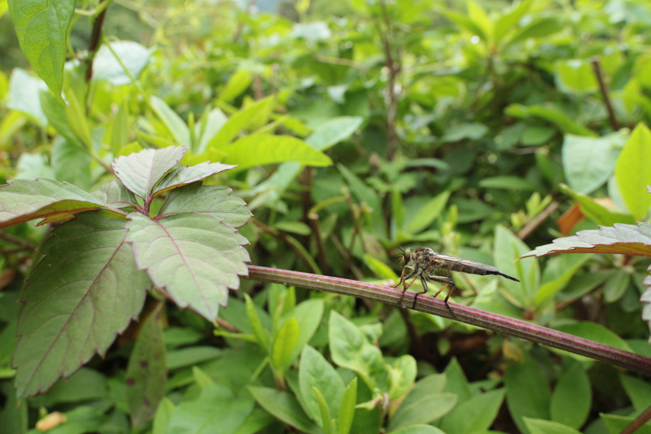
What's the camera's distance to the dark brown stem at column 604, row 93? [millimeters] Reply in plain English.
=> Measured from the camera, the dark brown stem at column 604, row 93 is 185 mm away.
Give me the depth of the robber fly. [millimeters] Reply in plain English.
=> From the viewpoint of this photo, the robber fly is 98 mm away.
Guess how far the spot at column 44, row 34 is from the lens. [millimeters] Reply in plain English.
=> The spot at column 44, row 34 has a depth from the camera of 85 mm.
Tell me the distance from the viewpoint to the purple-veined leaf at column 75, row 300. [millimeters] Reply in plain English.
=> The purple-veined leaf at column 75, row 300 appears at a camera distance of 76 mm.
